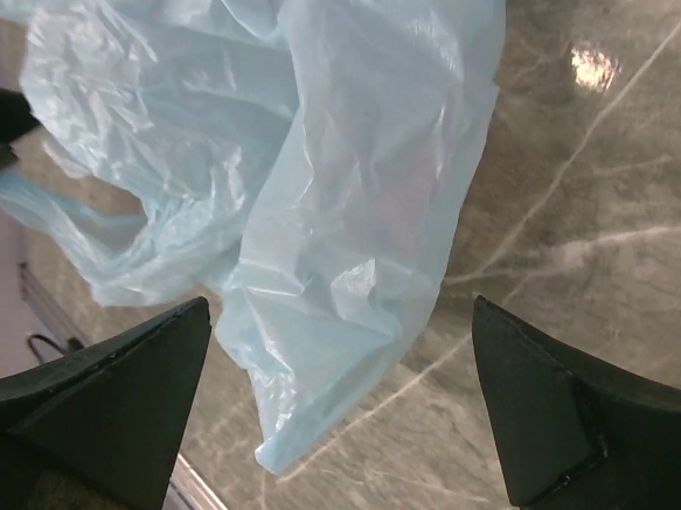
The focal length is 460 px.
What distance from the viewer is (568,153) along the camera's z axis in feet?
0.671

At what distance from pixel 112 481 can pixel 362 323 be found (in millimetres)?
98

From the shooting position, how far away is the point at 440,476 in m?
0.302

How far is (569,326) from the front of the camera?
224 millimetres

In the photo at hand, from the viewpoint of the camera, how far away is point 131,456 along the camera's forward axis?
10.1 centimetres

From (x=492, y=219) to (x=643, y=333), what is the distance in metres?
0.086

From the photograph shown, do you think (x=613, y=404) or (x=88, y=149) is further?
(x=88, y=149)

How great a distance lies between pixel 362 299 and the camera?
169 millimetres

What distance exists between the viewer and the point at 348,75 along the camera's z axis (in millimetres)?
155

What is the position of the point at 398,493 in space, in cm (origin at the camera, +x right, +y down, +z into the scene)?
(4.3, 17.3, 33.2)

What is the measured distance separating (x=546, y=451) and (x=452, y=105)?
0.109 m

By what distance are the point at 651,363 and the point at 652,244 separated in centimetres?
5.6

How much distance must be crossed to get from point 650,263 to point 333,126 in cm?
15.0

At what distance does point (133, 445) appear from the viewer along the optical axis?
0.101 m

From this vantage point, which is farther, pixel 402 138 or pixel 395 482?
pixel 395 482

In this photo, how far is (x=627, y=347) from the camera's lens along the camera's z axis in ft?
0.683

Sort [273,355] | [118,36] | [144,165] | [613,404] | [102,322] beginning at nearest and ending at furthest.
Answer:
[613,404]
[273,355]
[118,36]
[144,165]
[102,322]

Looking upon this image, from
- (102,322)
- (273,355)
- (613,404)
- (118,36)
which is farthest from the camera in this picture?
(102,322)

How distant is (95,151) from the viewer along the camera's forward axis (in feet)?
0.788

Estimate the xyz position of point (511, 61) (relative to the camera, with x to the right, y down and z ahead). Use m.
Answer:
(0.080, -0.091, 0.211)

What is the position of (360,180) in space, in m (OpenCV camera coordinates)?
(0.007, -0.026, 0.157)

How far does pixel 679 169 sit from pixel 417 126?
0.374 ft

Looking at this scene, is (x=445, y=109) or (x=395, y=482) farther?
(x=395, y=482)
